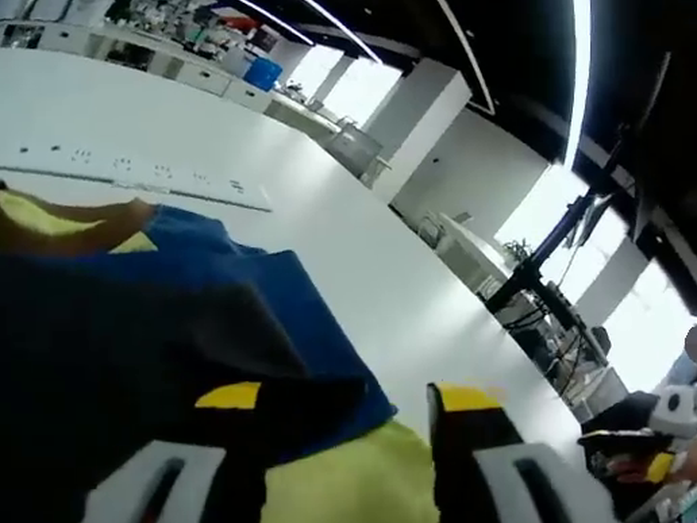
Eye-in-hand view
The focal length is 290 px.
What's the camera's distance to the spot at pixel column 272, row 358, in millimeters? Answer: 135 millimeters
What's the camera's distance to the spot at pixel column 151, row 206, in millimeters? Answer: 160 millimeters
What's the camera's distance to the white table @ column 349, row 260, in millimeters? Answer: 314 millimeters
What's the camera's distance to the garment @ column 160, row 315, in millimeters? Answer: 111 millimeters
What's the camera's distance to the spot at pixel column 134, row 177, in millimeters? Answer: 179 millimeters
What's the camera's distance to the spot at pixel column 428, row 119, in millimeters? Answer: 3855 millimeters
